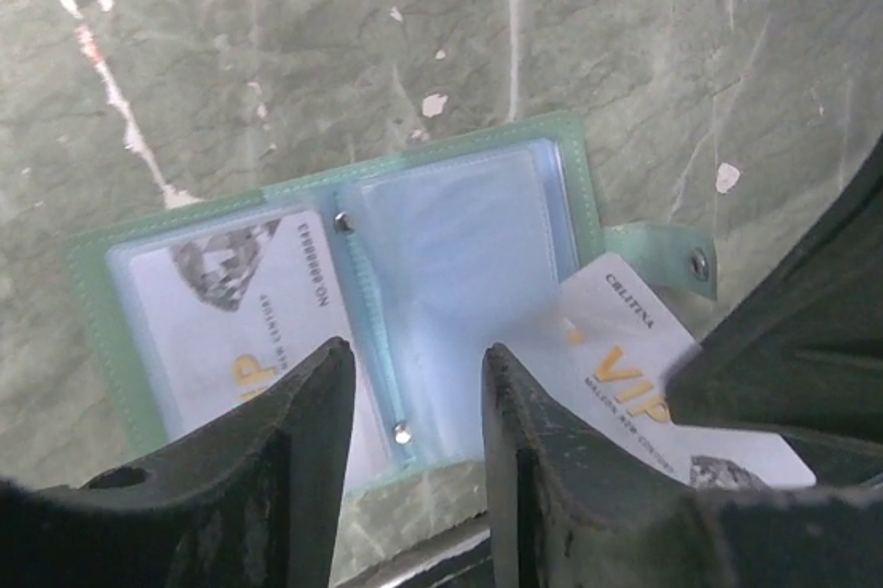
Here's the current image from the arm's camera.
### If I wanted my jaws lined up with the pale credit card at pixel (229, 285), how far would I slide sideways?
Probably 5.6 cm to the left.

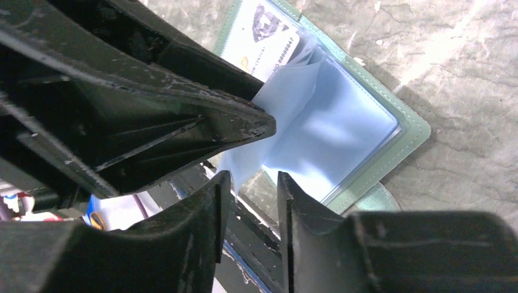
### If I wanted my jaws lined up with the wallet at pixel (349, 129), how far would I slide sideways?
Probably 5.4 cm to the right.

